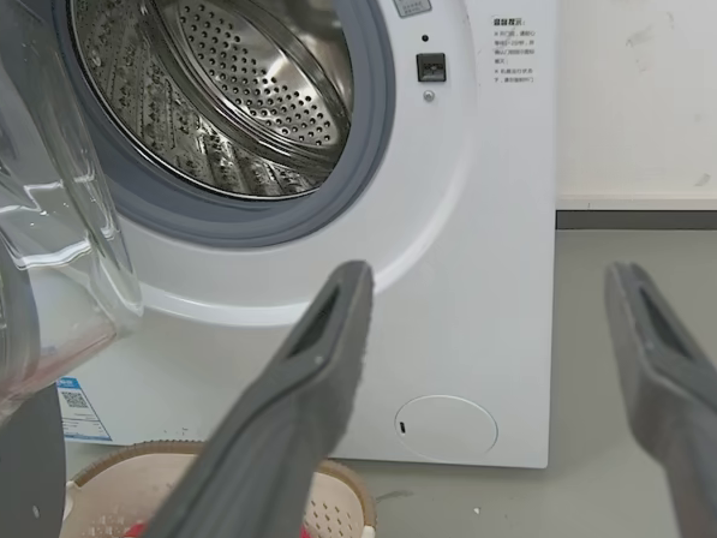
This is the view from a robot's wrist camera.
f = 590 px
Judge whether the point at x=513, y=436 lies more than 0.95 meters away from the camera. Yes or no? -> No.
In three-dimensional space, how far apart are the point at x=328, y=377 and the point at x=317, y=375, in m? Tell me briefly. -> 0.002 meters
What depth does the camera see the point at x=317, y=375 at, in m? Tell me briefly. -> Around 0.093 meters.
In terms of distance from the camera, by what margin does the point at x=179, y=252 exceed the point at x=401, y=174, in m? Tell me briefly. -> 0.114 meters more distance.
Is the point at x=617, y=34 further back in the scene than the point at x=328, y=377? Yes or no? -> Yes.
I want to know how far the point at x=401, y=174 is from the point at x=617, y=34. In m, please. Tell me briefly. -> My estimate is 0.626 meters.
